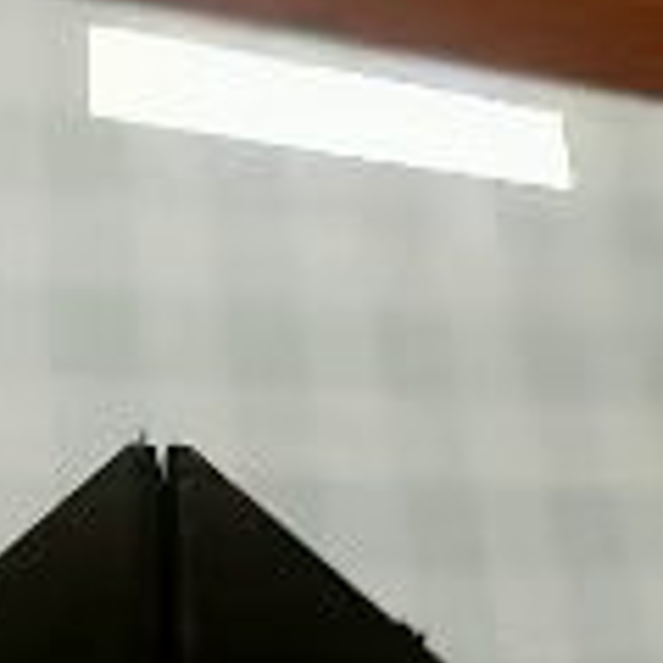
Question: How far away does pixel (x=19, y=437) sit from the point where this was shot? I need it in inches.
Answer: 19.9 inches

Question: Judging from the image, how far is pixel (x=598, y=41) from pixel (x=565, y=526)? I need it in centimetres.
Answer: 26.0 centimetres

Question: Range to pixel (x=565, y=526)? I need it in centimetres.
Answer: 62.2 centimetres

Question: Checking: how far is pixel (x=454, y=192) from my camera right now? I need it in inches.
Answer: 26.0 inches

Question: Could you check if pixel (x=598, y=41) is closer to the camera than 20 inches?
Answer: no

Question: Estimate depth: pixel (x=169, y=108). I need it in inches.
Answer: 23.4 inches

